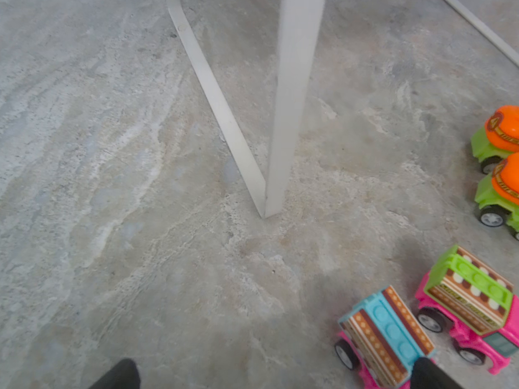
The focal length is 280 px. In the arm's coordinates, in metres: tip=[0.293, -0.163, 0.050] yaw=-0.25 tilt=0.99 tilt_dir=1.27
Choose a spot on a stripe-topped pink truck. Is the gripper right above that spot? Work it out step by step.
Stripe-topped pink truck: at (384, 336)
Spot straight below the gripper: (264, 376)
Offset right in the image ~ 0.046 m
Offset up in the image ~ 0.012 m
Image right, in the arm's axes = (cos(yaw), sin(yaw)) = (cos(-0.25), sin(-0.25)) = (0.969, -0.247)
Image up, in the arm's axes = (-sin(yaw), cos(yaw)) = (0.247, 0.969)
Move = offset right * image right + offset up * image up = 0.046 * (0.969, -0.247) + 0.012 * (0.247, 0.969) = (0.048, 0.000) m
Goal = tip + move = (0.293, -0.163) + (0.048, 0.000) = (0.341, -0.163) m
Distance to move = sqrt(0.048**2 + 0.000**2) = 0.048 m
Lined up (within 0.02 m)? 0.048 >= 0.02, so no
